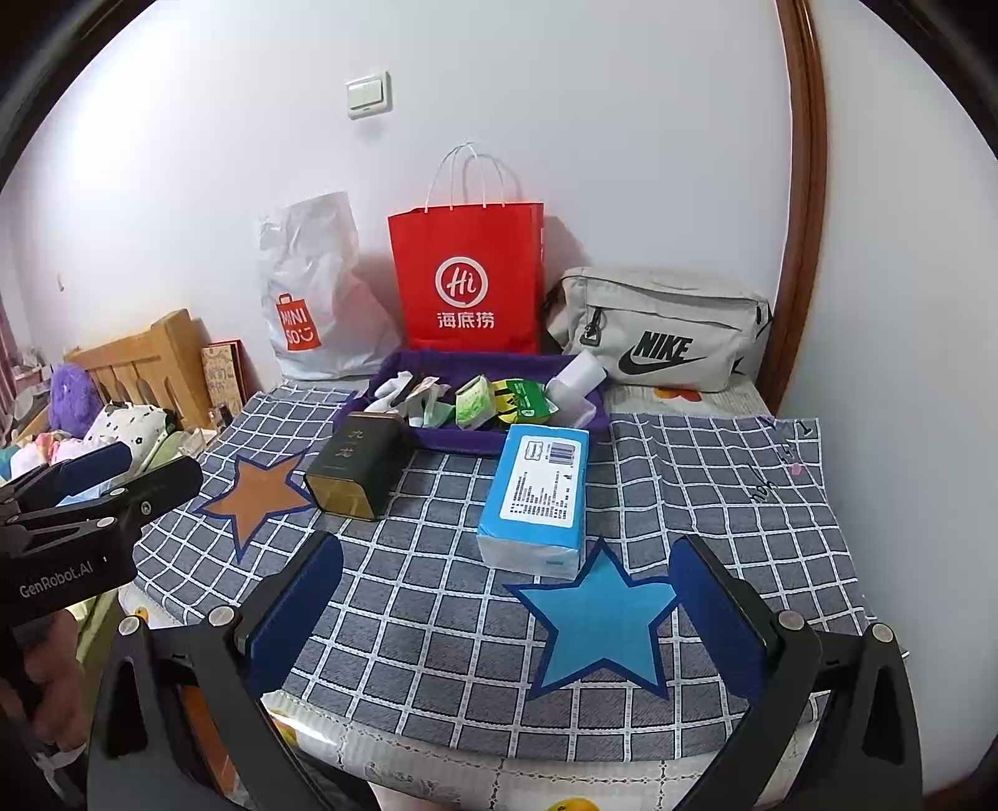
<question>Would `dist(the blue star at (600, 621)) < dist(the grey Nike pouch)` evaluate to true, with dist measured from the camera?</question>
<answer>Yes</answer>
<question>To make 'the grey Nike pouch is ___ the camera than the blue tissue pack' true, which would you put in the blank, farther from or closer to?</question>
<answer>Farther from</answer>
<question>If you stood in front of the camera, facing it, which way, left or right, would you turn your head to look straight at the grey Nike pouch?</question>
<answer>Left</answer>
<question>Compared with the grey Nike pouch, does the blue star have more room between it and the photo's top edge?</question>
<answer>Yes</answer>
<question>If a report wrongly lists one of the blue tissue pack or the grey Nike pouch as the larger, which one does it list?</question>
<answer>The blue tissue pack</answer>
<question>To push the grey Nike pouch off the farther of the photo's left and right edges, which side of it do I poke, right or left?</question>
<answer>Right</answer>
